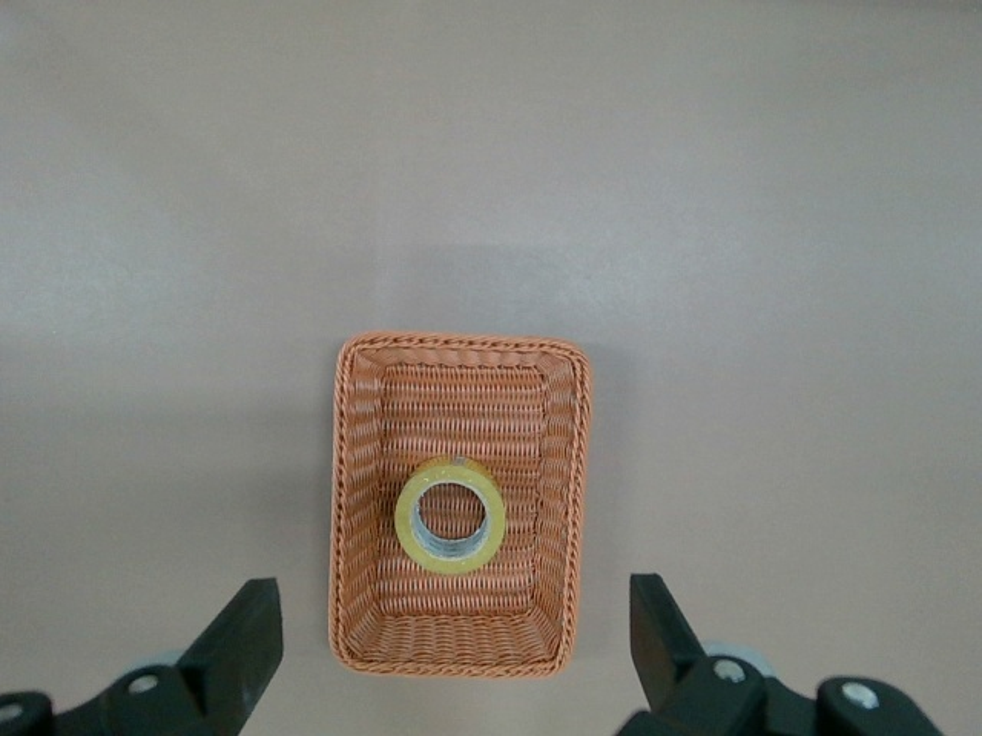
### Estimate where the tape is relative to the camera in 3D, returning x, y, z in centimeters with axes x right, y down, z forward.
[-6.0, 18.2, 59.2]

